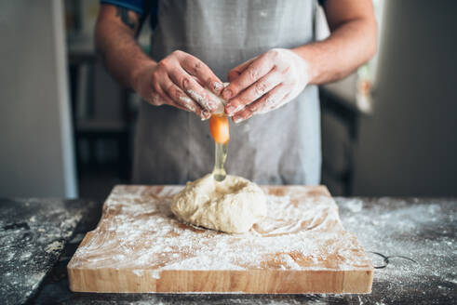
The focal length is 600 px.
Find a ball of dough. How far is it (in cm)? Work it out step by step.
Position in the image: (221, 204)
Edge pixels: (172, 203), (265, 205)
Size in pixels = √((265 − 172)² + (205 − 203)²) = 93 px
True size ≈ 14.5 cm
Depth = focal length × true size ÷ size in pixels = 600 × 14.5 ÷ 93 = 93.5 cm
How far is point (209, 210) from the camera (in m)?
0.92
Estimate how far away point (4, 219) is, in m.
1.00
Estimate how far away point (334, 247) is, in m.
0.88
